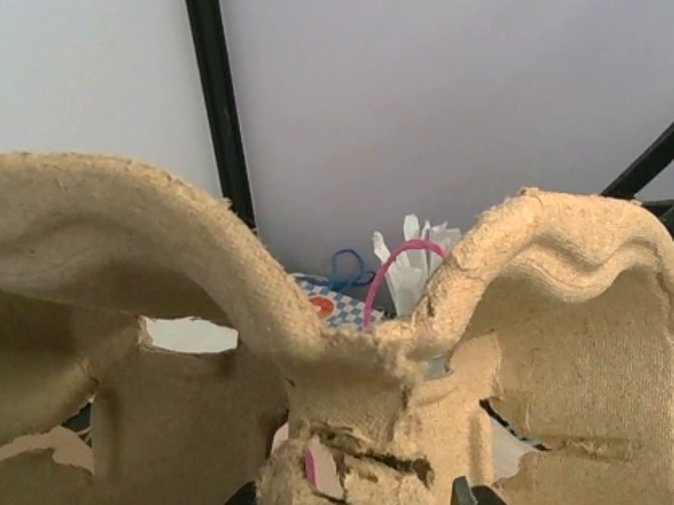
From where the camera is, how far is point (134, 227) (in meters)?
0.08

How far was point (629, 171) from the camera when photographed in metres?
0.27

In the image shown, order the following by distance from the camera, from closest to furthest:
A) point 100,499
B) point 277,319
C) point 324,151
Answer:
point 277,319
point 100,499
point 324,151

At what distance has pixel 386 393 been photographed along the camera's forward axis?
0.260 feet

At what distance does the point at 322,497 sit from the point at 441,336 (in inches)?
1.00

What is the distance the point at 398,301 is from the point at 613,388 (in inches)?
16.41

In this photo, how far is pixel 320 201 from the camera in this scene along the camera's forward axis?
878 millimetres

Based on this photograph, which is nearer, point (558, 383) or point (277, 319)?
point (277, 319)

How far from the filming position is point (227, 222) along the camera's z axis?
0.252 ft

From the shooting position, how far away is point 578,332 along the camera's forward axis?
5.68 inches

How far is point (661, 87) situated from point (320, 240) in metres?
0.48

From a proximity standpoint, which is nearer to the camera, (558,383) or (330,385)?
(330,385)

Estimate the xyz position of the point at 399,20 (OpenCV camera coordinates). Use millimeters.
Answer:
(68, -250, 697)

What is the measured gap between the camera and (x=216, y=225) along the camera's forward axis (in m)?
0.08

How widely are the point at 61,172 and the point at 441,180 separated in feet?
2.32

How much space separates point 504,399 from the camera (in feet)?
0.51

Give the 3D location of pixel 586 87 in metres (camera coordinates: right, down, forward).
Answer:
(0.249, -0.164, 0.630)

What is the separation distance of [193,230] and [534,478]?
11.4 cm

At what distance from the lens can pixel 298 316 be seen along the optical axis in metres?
0.08

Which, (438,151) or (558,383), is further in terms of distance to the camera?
(438,151)

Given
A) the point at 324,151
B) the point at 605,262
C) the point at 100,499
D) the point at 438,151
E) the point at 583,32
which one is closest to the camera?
the point at 605,262

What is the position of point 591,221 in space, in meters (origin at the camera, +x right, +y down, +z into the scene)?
(0.044, -0.005, 0.107)

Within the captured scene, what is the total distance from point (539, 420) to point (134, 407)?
0.10 m
